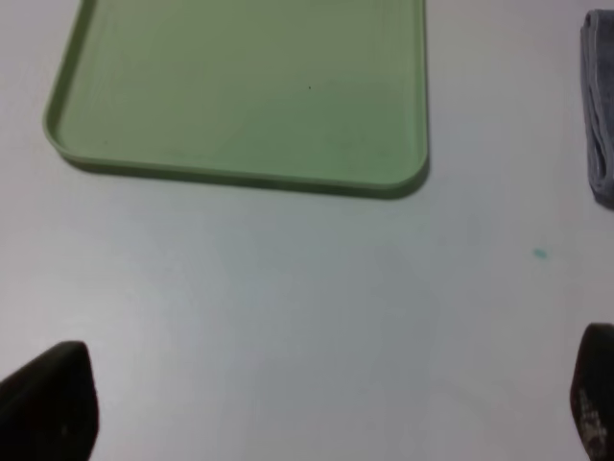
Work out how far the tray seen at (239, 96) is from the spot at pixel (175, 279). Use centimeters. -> Approximately 15.1cm.
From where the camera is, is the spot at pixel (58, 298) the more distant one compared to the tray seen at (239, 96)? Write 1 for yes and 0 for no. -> 0
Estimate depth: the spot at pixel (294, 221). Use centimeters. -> 39.6cm from the camera.
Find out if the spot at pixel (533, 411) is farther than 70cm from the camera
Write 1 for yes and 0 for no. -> 0
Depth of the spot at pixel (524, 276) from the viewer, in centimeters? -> The depth is 39.0cm.
